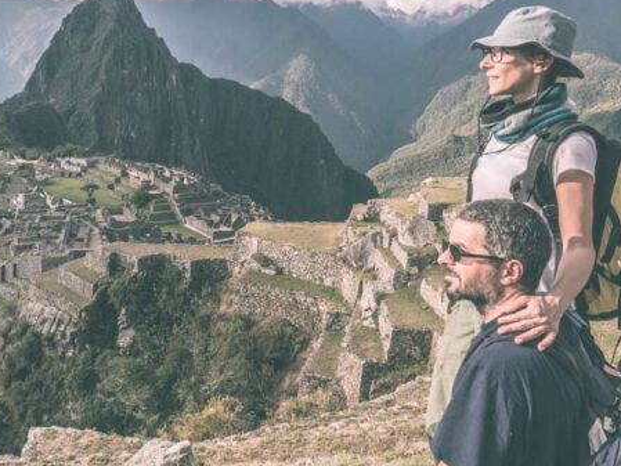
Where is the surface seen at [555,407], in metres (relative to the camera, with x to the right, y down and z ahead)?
(0.96, 0.70, 2.58)

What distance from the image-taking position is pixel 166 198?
45.0 meters

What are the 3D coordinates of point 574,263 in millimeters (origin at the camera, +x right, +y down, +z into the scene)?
(1225, 144, 3054)

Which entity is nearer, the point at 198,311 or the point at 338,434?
the point at 338,434

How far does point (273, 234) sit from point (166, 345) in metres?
5.16

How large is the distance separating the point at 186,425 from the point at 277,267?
6.38 metres

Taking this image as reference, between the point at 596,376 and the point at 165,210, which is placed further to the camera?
the point at 165,210

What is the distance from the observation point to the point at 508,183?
3.62 metres

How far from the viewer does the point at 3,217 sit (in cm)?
4103

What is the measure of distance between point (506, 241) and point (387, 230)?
16.0m

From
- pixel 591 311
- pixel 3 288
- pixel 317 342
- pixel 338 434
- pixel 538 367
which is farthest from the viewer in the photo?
pixel 3 288

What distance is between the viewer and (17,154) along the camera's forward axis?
233 ft

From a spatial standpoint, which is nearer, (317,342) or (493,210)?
(493,210)

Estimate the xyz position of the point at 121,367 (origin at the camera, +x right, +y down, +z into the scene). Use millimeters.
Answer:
(-5976, 4246, 18374)

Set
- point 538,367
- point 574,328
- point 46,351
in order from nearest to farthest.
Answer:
point 538,367 < point 574,328 < point 46,351

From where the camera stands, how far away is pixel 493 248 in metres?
2.90

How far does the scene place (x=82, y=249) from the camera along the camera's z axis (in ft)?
89.7

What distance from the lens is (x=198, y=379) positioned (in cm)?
1741

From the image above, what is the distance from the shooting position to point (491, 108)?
12.6ft

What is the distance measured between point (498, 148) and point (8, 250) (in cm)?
3370

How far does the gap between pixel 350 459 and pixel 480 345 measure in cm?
509

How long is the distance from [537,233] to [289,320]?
1549cm

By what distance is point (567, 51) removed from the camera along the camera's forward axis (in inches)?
140
